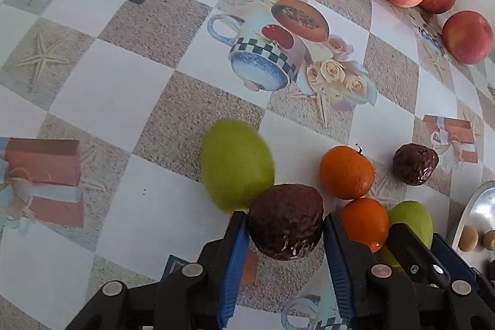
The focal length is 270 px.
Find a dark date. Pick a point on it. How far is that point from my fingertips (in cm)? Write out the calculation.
Where the fingertips would meet: pixel (282, 217), depth ~ 13.1 cm
Dark date: pixel (285, 220), depth ~ 10.6 cm
Ahead = object depth - fingertip depth = 10.6 - 13.1 = -2.5 cm
Right of the fingertips ~ 0.1 cm
Down from the fingertips ~ -0.6 cm
Distance = sqrt(ahead**2 + right**2 + down**2) = sqrt((-2.5)**2 + 0.1**2 + (-0.6)**2) = 2.6 cm
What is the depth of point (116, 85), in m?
0.14
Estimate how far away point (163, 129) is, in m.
0.15
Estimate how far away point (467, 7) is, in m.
0.37
